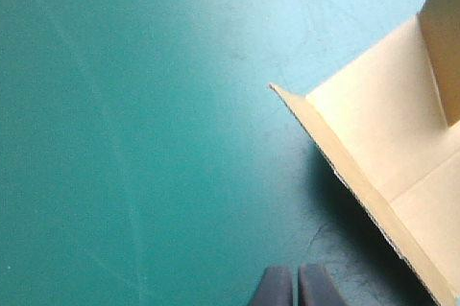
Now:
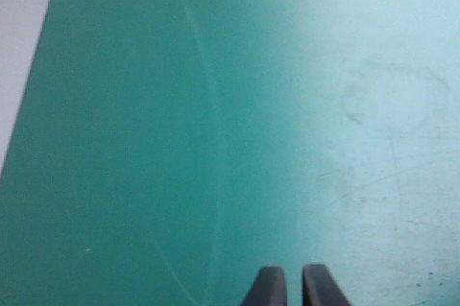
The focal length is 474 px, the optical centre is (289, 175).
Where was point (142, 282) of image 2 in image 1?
[73, 282]
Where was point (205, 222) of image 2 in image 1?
[118, 204]
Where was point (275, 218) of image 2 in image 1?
[185, 179]
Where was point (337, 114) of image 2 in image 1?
[219, 56]
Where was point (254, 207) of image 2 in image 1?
[162, 175]
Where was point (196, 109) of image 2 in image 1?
[76, 95]
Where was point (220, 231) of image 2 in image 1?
[135, 209]
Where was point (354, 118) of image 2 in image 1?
[237, 55]
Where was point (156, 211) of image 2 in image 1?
[66, 210]
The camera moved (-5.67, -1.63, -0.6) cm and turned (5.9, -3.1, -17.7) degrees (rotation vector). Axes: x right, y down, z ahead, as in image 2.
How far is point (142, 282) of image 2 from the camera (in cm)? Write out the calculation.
In image 1: (73, 282)
Lens distortion: small
Corrected for the turn = (73, 282) rotated by (-5.9, 3.1, 17.7) degrees = (69, 263)
Disparity in x = 69 - 142 = -73 px
Pixels from centre = 69 - 289 = -220 px
Depth = (focal length · move right - pixels from centre · move ahead) / disparity = (474 · (-5.67) - (-220) · (-0.6)) / (-73) = (-2687.58 - 132) / (-73) = -2819.58 / (-73) = 38.6 cm
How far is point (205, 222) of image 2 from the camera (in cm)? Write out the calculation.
In image 1: (118, 204)
Lens distortion: small
Corrected for the turn = (118, 204) rotated by (-5.9, 3.1, 17.7) degrees = (137, 203)
Disparity in x = 137 - 205 = -68 px
Pixels from centre = 137 - 289 = -152 px
Depth = (focal length · move right - pixels from centre · move ahead) / disparity = (474 · (-5.67) - (-152) · (-0.6)) / (-68) = (-2687.58 - 91.2) / (-68) = -2778.78 / (-68) = 40.9 cm
